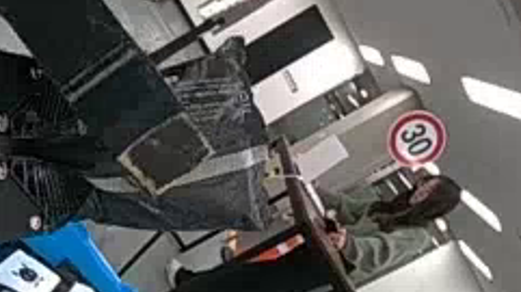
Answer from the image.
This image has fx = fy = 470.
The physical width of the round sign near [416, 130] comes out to 42.6 cm.
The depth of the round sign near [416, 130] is 373.4 cm.
